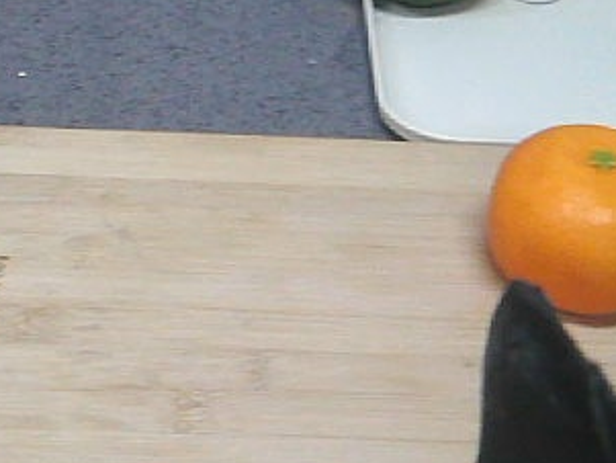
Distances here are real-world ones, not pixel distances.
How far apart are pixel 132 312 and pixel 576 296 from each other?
0.162 metres

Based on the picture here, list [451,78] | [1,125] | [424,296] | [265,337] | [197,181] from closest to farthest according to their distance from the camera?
[265,337] → [424,296] → [197,181] → [1,125] → [451,78]

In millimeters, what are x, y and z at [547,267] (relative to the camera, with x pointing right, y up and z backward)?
(86, -13, -376)

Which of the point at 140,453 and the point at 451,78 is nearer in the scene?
the point at 140,453

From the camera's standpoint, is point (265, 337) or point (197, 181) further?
point (197, 181)

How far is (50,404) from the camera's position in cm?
33.8

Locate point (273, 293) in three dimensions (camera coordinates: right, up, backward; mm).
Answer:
(-13, -24, -387)

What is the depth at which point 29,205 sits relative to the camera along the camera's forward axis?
409mm

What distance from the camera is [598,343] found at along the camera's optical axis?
38.9 centimetres

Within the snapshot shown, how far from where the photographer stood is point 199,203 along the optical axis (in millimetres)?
421

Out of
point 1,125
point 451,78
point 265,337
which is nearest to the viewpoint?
point 265,337

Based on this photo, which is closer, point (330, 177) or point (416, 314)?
point (416, 314)

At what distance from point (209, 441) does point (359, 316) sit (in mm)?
81

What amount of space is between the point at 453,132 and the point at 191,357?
0.201m

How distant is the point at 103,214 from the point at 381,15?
0.239 m

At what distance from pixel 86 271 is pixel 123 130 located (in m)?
0.114

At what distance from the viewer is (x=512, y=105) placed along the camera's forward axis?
0.520 meters

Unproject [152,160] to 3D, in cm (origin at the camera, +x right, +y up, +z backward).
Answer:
(-6.9, 3.1, -43.9)

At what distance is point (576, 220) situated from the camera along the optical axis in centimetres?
36.9

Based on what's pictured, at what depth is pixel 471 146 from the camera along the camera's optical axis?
0.471 metres

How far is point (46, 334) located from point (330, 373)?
104 mm

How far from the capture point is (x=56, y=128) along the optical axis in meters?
0.476

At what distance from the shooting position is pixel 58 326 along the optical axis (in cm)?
36.3
